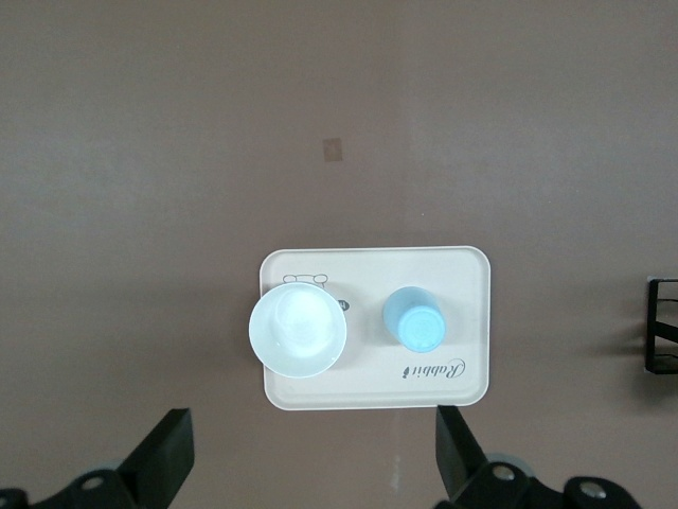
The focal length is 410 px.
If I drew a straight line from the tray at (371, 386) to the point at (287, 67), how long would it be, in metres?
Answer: Close to 0.438 m.
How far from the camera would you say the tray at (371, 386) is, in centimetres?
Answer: The camera is 56.5 cm from the tray at (371, 386).
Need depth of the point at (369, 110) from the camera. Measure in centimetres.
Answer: Depth: 53.2 cm.
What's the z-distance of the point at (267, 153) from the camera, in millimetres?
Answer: I'd say 535 mm.
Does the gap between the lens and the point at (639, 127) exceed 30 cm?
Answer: Yes
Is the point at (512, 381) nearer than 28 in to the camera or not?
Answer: Yes
